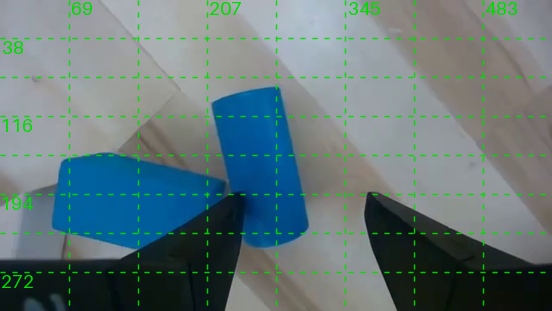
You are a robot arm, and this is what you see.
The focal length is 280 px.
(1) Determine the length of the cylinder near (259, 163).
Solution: That's around 61 millimetres.
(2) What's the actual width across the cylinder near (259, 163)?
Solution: That'd be about 28 millimetres.
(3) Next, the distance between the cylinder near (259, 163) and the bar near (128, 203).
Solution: The distance is about 54 millimetres.
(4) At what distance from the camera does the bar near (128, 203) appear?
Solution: 111 millimetres or so.
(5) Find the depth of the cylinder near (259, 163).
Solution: The cylinder near (259, 163) sits about 109 millimetres away.
